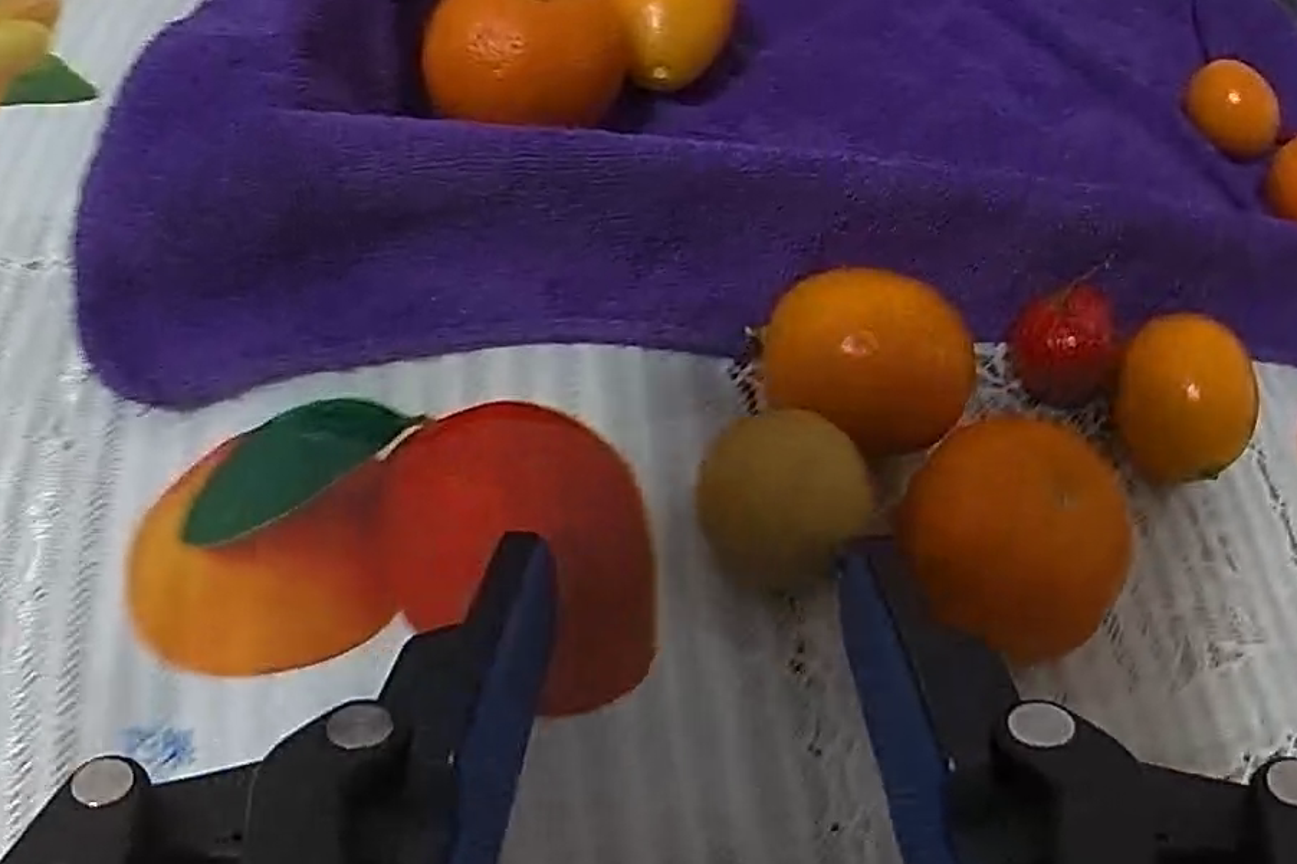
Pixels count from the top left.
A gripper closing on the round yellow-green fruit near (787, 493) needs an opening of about 2.6 centimetres.
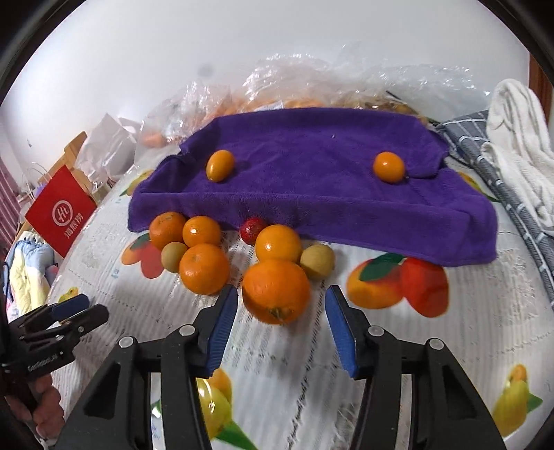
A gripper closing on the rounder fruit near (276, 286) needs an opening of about 3.8 centimetres.
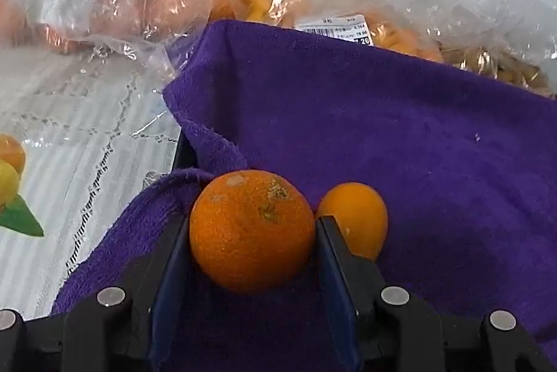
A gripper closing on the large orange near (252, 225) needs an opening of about 3.5 centimetres.
